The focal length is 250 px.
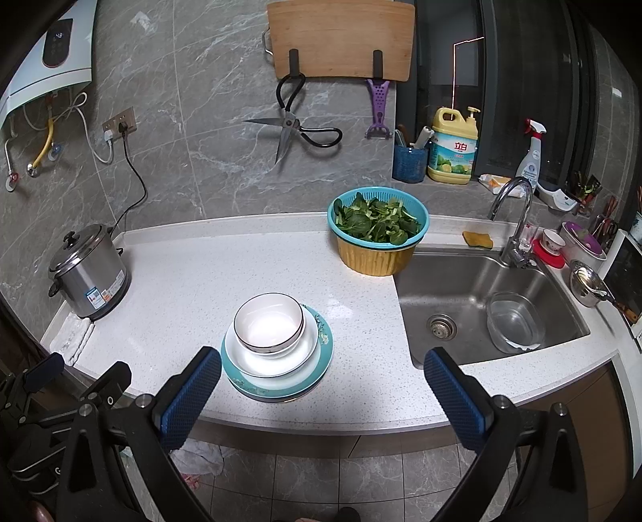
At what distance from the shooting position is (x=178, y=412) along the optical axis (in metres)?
0.072

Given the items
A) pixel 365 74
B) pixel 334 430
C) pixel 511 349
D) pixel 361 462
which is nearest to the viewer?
pixel 334 430

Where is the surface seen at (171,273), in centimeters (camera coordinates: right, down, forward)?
(-46.1, -1.2, 65.4)

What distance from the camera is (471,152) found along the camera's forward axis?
0.590m

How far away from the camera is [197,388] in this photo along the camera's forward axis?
8.9 cm

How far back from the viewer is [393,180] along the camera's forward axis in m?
0.665

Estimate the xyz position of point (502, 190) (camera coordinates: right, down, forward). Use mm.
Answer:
(453, -217, 468)

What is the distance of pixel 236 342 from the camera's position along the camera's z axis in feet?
1.261

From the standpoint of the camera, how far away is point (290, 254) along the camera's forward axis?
68.6cm

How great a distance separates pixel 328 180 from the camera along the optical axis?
67.2 centimetres

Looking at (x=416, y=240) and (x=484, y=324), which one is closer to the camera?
(x=416, y=240)

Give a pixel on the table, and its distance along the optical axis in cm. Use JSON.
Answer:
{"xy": [201, 273], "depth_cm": 64.3}

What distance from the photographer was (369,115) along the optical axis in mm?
538

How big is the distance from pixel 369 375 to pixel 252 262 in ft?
1.423

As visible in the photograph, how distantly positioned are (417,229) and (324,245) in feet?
0.904

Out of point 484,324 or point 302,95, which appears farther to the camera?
point 484,324

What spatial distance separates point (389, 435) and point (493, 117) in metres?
0.948

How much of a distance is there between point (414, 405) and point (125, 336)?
2.221 ft
